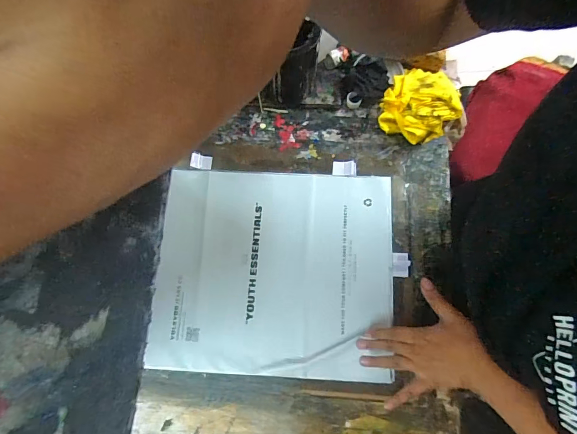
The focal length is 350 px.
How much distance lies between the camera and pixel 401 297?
1.940 ft

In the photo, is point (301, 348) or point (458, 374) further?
point (301, 348)

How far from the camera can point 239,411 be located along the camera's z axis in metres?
0.553

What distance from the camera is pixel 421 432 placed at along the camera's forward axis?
1.789 feet

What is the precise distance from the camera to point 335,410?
21.91 inches

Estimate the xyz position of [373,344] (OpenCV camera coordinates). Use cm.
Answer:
(13.2, 19.7, 54.9)

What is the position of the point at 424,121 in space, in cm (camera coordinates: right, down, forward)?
(23.5, -16.4, 60.9)

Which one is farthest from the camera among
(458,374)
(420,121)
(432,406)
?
(420,121)

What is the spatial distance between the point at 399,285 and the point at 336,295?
107 millimetres

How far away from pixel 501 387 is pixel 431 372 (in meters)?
0.090

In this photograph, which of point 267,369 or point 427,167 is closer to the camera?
point 267,369

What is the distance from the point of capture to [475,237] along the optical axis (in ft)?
1.962

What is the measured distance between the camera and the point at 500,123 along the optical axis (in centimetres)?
87.6

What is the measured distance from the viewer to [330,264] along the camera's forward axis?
2.001 feet

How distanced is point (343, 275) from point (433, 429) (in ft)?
0.886

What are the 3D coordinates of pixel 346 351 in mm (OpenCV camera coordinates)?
(93, 217, 569)

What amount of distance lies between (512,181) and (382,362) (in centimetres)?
35.8

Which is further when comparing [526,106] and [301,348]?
[526,106]

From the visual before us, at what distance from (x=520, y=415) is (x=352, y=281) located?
0.279 m

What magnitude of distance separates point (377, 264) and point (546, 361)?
14.46 inches

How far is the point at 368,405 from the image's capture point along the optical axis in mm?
555

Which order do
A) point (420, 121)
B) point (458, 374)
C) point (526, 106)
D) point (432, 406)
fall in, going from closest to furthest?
point (458, 374) → point (432, 406) → point (420, 121) → point (526, 106)

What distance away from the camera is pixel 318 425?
552mm
